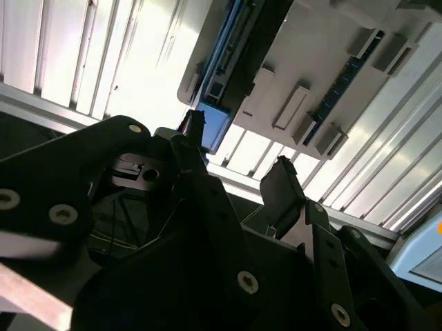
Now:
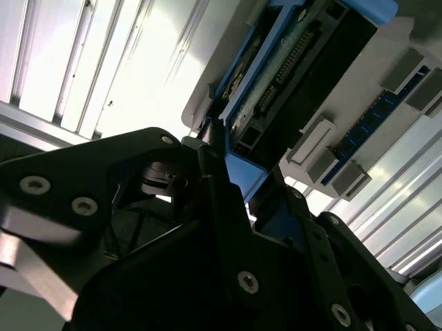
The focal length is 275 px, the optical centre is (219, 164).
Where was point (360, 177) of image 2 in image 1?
[337, 136]
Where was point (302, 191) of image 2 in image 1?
[290, 156]
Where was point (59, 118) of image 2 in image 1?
[74, 104]
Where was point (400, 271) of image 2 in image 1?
[390, 228]
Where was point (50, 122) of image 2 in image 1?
[67, 107]
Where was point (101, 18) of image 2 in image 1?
[102, 15]
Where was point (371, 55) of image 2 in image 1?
[336, 25]
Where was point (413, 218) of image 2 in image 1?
[396, 175]
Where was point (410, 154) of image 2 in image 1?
[385, 114]
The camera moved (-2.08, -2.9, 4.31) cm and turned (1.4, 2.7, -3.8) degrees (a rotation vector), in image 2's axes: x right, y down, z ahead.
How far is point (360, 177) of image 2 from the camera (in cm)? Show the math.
Same point in image 1: (337, 136)
Lens distortion: small
Without the rotation = (337, 136) rotated by (-1.4, -2.7, 3.8) degrees = (323, 151)
Shift in x = 323 - 360 = -37 px
Pixels from centre = 323 - 219 = 104 px
Depth = (focal length * move right - pixels from centre * move ahead) / shift = (275 * (-2.08) - 104 * 4.31) / (-37) = (-572 - 448.24) / (-37) = -1020.24 / (-37) = 27.6 cm
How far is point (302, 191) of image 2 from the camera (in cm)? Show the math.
Same point in image 1: (290, 156)
Lens distortion: small
Without the rotation = (290, 156) rotated by (-1.4, -2.7, 3.8) degrees = (276, 167)
Shift in x = 276 - 302 = -26 px
Pixels from centre = 276 - 219 = 57 px
Depth = (focal length * move right - pixels from centre * move ahead) / shift = (275 * (-2.08) - 57 * 4.31) / (-26) = (-572 - 245.67) / (-26) = -817.67 / (-26) = 31.4 cm
